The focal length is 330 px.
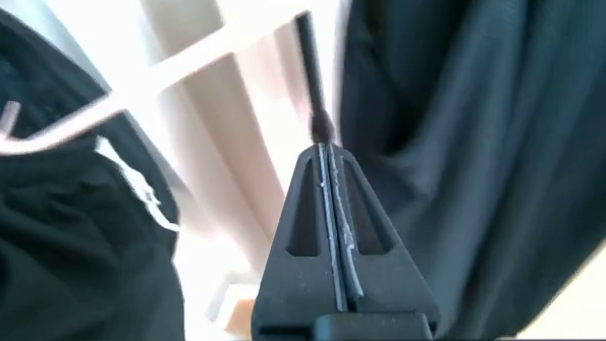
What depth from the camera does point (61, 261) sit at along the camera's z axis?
0.27 m

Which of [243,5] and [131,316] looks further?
[243,5]

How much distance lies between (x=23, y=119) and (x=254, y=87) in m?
0.40

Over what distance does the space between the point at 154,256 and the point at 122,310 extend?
101 millimetres

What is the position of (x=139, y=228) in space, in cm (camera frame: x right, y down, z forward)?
(-20.1, 7.1, 40.3)

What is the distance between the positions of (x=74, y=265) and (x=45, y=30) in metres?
0.36

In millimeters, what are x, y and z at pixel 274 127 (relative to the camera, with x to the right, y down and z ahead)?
(-66, -98, 758)

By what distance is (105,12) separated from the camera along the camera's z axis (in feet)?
1.57

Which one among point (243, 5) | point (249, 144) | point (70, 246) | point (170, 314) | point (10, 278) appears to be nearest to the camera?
point (10, 278)

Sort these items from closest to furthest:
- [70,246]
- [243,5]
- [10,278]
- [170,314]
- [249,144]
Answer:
1. [10,278]
2. [70,246]
3. [170,314]
4. [243,5]
5. [249,144]

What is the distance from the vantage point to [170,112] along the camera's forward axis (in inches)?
24.22

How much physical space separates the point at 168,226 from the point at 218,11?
36.2 cm

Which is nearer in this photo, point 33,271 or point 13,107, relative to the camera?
point 33,271

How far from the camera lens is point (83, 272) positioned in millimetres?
292

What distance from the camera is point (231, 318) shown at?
1147 millimetres

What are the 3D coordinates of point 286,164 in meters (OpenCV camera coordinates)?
(-0.042, -0.016, 0.844)

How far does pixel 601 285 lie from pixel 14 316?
1428 millimetres

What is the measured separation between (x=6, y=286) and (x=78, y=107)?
19.6 centimetres

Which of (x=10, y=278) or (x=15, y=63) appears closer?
(x=10, y=278)

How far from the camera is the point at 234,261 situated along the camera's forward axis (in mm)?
1012

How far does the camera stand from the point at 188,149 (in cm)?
68.2

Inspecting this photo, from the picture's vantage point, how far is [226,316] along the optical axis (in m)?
1.13

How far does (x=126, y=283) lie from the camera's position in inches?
13.73
